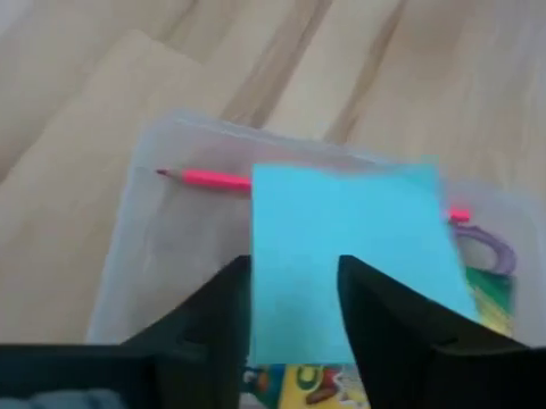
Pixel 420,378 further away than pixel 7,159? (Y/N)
N.
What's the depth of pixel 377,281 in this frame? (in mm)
Approx. 87 mm.
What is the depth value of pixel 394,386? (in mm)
Approx. 72 mm.
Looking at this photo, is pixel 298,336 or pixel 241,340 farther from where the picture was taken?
Pixel 298,336.
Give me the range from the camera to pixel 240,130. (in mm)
Approx. 198 mm.
